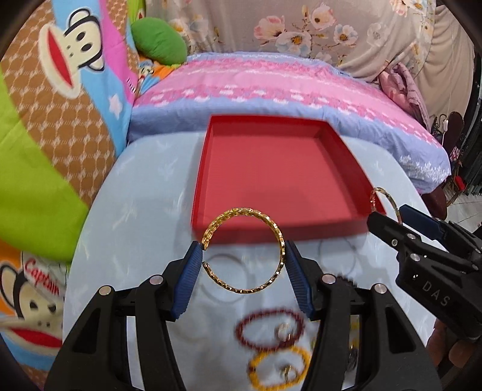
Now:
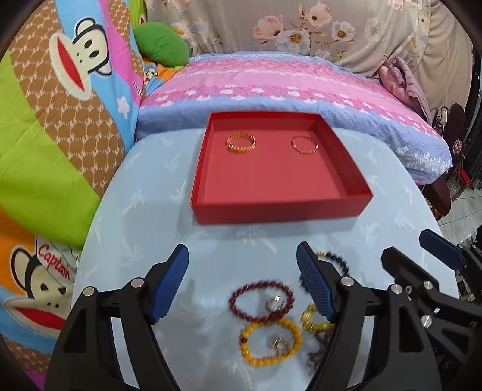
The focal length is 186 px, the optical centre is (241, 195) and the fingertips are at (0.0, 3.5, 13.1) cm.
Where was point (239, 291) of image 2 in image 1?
[246, 319]
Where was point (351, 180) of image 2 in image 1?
[362, 194]
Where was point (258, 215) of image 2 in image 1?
[264, 234]
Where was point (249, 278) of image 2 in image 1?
[256, 306]
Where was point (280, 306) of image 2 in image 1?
[289, 333]
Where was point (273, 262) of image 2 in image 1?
[281, 287]
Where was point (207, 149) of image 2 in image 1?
[206, 156]
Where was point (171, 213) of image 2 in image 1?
[167, 229]
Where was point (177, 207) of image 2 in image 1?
[174, 222]
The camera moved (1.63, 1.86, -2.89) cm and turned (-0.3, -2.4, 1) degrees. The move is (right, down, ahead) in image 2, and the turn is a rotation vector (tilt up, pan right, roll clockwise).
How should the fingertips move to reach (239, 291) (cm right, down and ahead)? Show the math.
In image 1: (246, 319)
Lens distortion: too large to triangulate
Depth ≈ 18.6 cm
Right of the camera ≈ -0.2 cm
Down from the camera ≈ 10.6 cm
Offset = (right, down, depth) − fingertips = (-0.2, 10.6, 18.6) − (0.0, 3.5, 13.1) = (-0.2, 7.1, 5.5) cm
Between the fingers? no
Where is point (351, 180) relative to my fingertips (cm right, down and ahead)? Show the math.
In image 1: (362, 194)
Lens distortion: too large to triangulate
Depth ≈ 25.8 cm
Right of the camera ≈ 17.7 cm
Down from the camera ≈ -2.4 cm
Offset = (right, down, depth) − fingertips = (17.7, -2.4, 25.8) − (0.0, 3.5, 13.1) = (17.7, -5.9, 12.7) cm
Between the fingers? no
